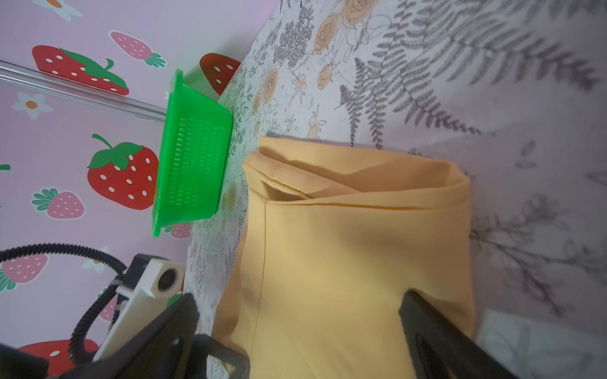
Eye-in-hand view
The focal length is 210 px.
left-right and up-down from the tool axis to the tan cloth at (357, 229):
right by 3.2 centimetres and up by 1.3 centimetres
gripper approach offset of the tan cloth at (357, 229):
3.6 centimetres
